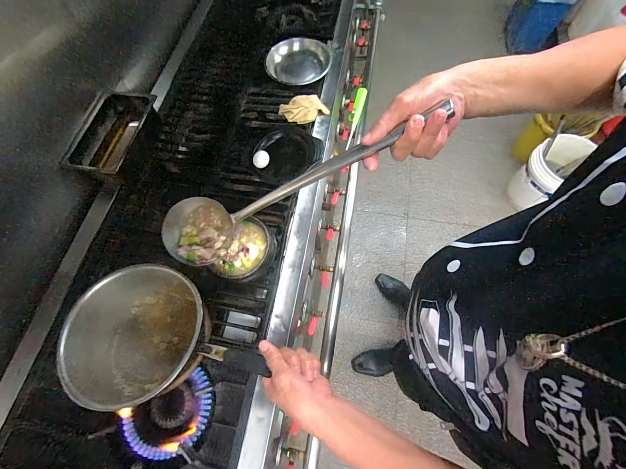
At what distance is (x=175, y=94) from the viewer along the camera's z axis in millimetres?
849

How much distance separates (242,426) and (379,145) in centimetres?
59.8

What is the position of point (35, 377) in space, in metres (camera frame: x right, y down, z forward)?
(-0.645, 0.334, 0.652)

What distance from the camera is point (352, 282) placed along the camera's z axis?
1.406 meters

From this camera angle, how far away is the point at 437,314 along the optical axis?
1.172ft

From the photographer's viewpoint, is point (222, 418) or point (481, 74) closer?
point (481, 74)

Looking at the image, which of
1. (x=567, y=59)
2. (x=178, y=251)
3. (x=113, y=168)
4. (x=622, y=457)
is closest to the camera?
(x=622, y=457)

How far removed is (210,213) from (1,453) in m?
0.645

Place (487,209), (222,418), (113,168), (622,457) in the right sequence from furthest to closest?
(487,209), (113,168), (222,418), (622,457)

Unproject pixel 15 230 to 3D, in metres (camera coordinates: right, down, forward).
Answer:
(-0.796, -0.009, 0.751)

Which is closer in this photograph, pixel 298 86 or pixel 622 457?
pixel 622 457

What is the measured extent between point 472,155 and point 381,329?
110.0 centimetres

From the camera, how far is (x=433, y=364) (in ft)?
1.237

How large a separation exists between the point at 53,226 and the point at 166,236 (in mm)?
533

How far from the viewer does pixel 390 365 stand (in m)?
1.254

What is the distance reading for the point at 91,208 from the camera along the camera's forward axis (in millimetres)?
838

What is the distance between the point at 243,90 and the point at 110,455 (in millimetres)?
968

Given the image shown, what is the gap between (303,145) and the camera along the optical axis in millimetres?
777

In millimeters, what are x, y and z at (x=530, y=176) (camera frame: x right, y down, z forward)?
(1063, -283, 1374)

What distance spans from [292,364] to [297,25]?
1159 mm

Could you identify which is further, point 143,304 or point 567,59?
point 143,304

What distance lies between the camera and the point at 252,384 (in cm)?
61.1

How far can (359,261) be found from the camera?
57.56 inches
